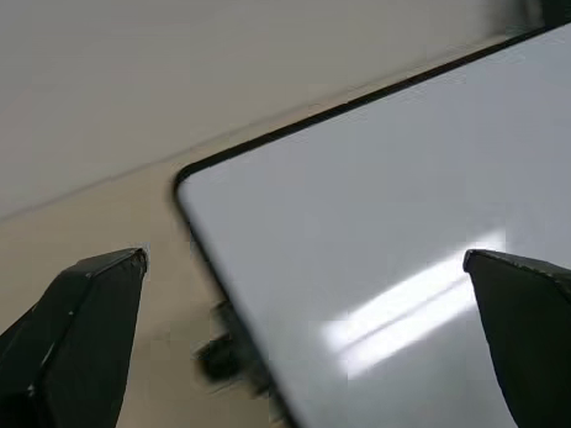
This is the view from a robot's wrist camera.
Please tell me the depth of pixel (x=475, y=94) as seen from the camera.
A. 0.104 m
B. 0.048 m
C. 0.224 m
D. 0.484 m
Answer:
C
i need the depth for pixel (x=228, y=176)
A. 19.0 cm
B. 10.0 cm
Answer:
A
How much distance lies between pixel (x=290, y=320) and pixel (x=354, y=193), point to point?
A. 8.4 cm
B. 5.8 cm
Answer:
B
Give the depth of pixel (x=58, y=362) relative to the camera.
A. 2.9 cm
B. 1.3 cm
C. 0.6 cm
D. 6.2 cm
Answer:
D
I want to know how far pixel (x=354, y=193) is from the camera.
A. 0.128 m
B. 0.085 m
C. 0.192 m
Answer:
C
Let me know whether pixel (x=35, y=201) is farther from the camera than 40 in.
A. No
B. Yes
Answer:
A
